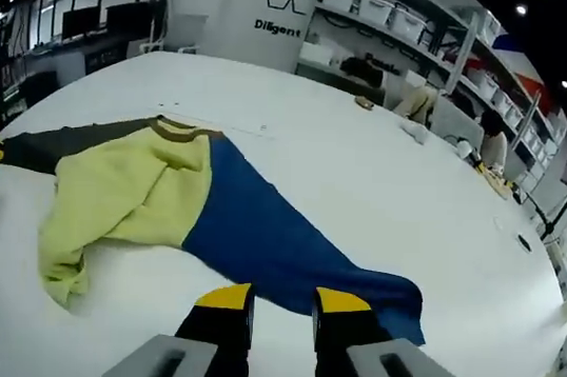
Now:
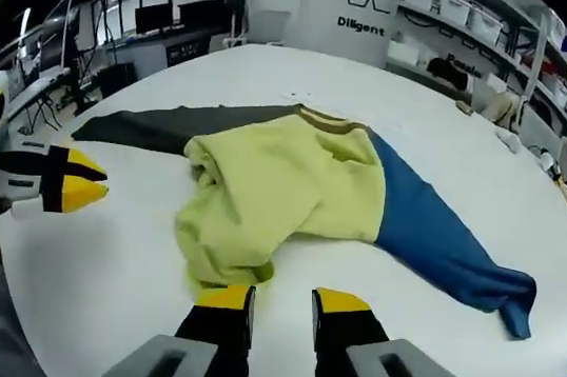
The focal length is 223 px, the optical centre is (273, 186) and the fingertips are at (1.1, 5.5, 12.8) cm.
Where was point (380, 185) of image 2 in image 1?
[204, 191]
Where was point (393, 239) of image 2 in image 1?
[202, 244]
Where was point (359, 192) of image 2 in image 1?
[181, 198]
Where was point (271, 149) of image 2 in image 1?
[114, 163]
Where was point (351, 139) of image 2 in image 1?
[192, 147]
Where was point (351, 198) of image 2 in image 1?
[170, 205]
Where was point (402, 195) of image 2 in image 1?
[231, 199]
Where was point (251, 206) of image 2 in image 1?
[67, 217]
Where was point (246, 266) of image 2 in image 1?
[67, 266]
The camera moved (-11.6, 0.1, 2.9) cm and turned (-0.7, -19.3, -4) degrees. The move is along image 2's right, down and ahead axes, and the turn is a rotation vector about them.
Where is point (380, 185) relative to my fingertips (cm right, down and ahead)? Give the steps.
Match in image 1: (204, 191)
Lens distortion: too large to triangulate
Estimated depth ≈ 23.0 cm
Right of the camera ≈ 12.1 cm
Down from the camera ≈ -0.1 cm
Offset = (right, down, depth) - fingertips = (12.1, -0.1, 23.0) - (1.1, 5.5, 12.8) = (11.0, -5.6, 10.2) cm
Between the fingers? no
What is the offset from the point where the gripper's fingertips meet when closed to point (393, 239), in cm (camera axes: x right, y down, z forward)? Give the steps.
Match in image 1: (202, 244)
Lens distortion: too large to triangulate
Estimated depth ≈ 18.7 cm
Right of the camera ≈ 11.5 cm
Down from the camera ≈ 5.1 cm
Offset = (right, down, depth) - fingertips = (11.5, 5.1, 18.7) - (1.1, 5.5, 12.8) = (10.4, -0.4, 5.9) cm
Between the fingers? no
